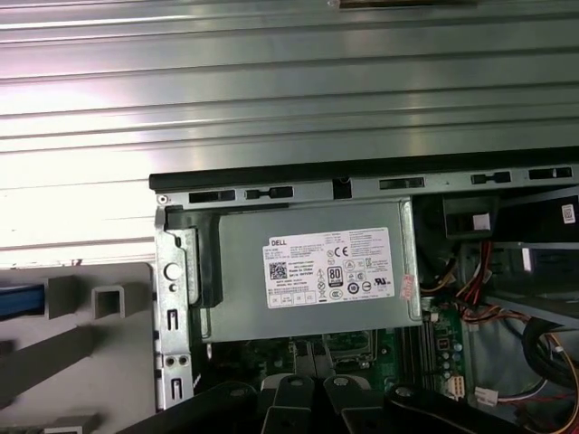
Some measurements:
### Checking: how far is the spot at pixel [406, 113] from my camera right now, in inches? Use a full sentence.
Seen from the camera, the spot at pixel [406, 113] lies at a depth of 15.2 in.

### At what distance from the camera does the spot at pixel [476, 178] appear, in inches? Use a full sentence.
The estimated depth of the spot at pixel [476, 178] from the camera is 8.4 in.

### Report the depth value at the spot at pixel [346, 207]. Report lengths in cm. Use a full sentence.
The distance between the lens and the spot at pixel [346, 207] is 21.9 cm.

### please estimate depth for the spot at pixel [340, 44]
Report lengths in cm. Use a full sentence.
Measured from the camera, the spot at pixel [340, 44] is 38.9 cm away.

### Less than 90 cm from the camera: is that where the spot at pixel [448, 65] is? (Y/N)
Y

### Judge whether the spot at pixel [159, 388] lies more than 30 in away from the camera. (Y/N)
N

